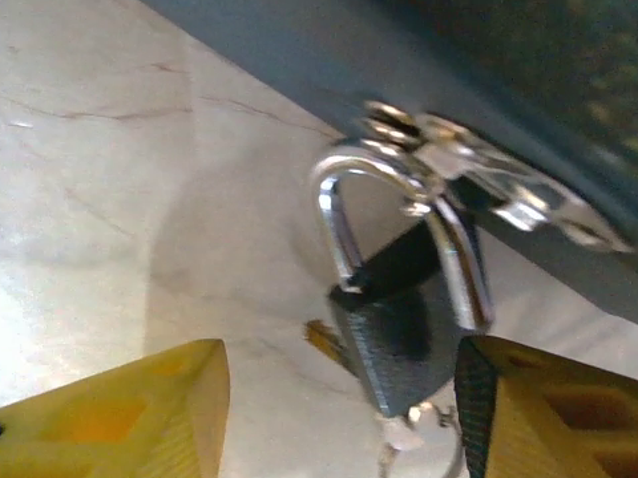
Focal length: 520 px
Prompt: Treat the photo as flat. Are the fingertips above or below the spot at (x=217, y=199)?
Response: The fingertips appear below the spot at (x=217, y=199) in the photo.

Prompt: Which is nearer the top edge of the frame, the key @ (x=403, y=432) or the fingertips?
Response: The fingertips are closer to the top edge than the key @ (x=403, y=432).

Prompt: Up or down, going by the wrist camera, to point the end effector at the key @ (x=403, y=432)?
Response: Move the hand down.

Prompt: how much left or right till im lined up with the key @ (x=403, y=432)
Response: It comes to 13 mm to the right.

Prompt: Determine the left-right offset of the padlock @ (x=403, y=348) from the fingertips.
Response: It's 11 mm to the right.

